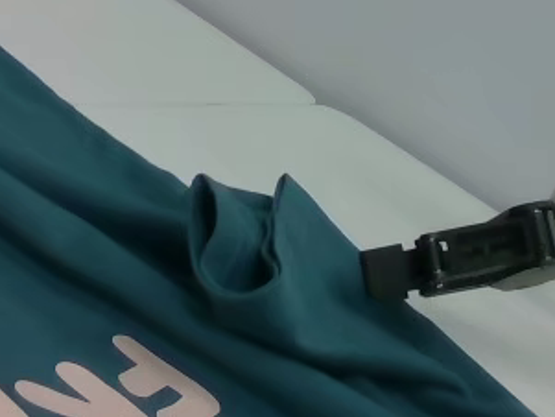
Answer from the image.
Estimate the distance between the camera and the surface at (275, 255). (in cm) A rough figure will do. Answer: The camera sees the surface at (275, 255) at a depth of 44 cm.
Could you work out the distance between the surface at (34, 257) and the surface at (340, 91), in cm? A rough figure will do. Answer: The straight-line distance between the surface at (34, 257) and the surface at (340, 91) is 47 cm.
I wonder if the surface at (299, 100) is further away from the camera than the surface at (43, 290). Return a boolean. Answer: true
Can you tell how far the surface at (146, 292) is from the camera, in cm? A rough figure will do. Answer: The z-distance from the camera to the surface at (146, 292) is 41 cm.
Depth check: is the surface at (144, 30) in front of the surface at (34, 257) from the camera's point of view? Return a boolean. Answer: false
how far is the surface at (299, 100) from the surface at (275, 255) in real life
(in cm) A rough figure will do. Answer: The vector from the surface at (275, 255) to the surface at (299, 100) has a length of 39 cm.
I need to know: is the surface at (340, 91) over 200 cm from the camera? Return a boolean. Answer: false
